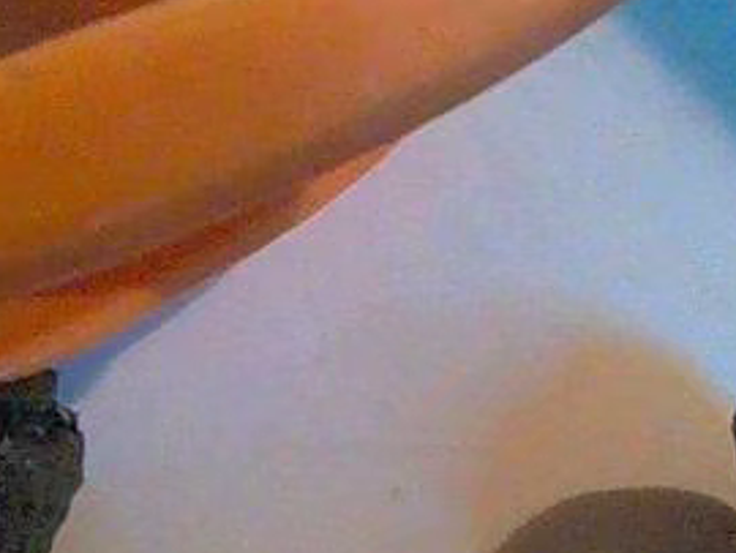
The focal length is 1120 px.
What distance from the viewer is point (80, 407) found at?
117 mm

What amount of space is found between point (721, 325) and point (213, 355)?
0.06 m

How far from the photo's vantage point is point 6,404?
3.42 inches

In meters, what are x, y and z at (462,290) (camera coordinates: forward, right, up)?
(0.131, 0.011, -0.002)

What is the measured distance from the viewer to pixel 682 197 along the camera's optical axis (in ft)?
0.49

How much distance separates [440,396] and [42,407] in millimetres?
46

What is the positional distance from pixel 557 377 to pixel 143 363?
0.150 feet

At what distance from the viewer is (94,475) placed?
0.11 meters

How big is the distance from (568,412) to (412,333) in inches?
0.76

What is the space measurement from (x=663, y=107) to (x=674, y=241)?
0.03 metres

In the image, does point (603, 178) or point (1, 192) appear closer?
point (1, 192)

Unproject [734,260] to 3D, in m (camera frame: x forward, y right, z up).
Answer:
(0.141, 0.045, 0.002)

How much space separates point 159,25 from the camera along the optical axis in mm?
57

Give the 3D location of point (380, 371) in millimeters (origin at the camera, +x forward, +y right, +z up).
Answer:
(122, 1, -11)

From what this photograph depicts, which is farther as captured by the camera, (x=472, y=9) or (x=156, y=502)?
(x=156, y=502)

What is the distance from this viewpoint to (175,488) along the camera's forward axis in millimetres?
111

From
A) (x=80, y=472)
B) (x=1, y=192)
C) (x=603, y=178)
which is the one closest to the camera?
(x=1, y=192)

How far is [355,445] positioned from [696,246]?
54 mm

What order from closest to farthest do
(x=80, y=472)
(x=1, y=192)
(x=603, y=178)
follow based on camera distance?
(x=1, y=192), (x=80, y=472), (x=603, y=178)

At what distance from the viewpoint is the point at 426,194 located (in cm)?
14.3

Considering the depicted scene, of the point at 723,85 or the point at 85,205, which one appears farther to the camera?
the point at 723,85

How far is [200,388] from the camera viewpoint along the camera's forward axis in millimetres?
120

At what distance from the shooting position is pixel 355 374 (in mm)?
122
